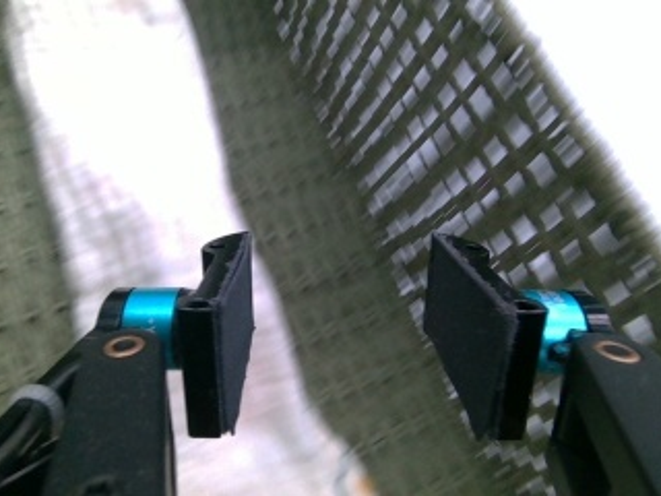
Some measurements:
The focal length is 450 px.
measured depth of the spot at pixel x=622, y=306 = 12.7 centimeters
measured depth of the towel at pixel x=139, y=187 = 19.0 centimeters
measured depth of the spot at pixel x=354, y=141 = 21.5 centimeters
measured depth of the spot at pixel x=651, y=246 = 11.7 centimeters
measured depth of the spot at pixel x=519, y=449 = 18.5 centimeters
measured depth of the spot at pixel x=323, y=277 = 20.7 centimeters
